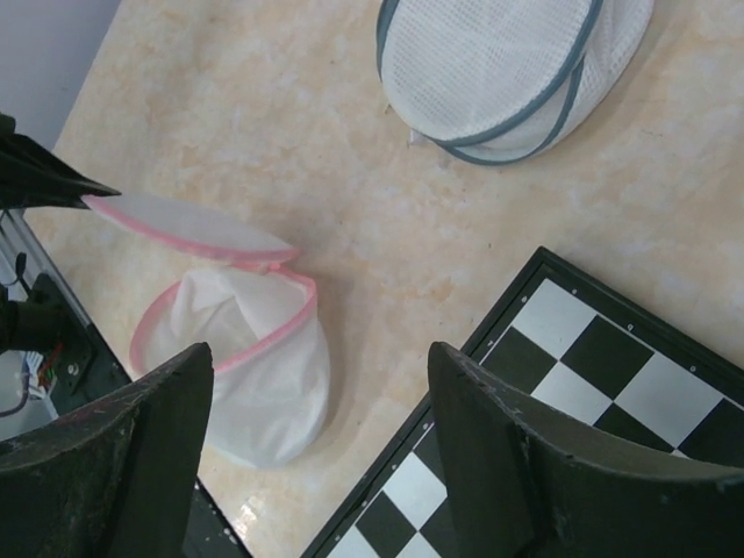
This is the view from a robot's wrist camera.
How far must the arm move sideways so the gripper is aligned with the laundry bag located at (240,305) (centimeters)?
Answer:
6.8 cm left or so.
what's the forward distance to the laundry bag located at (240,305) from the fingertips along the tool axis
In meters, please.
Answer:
Approximately 0.155 m.
